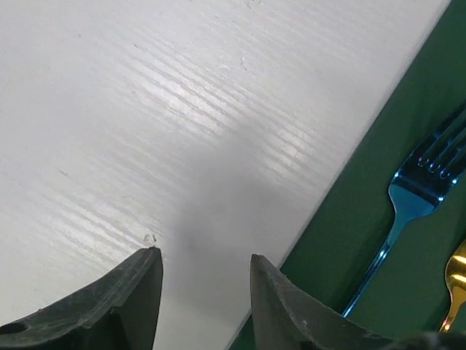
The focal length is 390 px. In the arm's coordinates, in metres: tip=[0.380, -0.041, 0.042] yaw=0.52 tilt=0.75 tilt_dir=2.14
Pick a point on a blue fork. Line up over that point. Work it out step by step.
Blue fork: pixel (433, 168)
Spot straight below the gripper: (209, 242)
Error right in the image ≈ 0.096 m
Error up in the image ≈ 0.035 m
Image right, in the arm's axes = (cos(yaw), sin(yaw)) = (cos(0.52), sin(0.52)) = (0.868, 0.497)
Image up, in the arm's axes = (-sin(yaw), cos(yaw)) = (-0.497, 0.868)
Move = error right · image right + error up · image up = 0.096 · (0.868, 0.497) + 0.035 · (-0.497, 0.868) = (0.066, 0.078) m
Goal = tip + move = (0.380, -0.041) + (0.066, 0.078) = (0.446, 0.037) m
Length of the move = √(0.066² + 0.078²) = 0.102 m
Lined up before moving (within 0.02 m)? 0.102 ≥ 0.02, so no
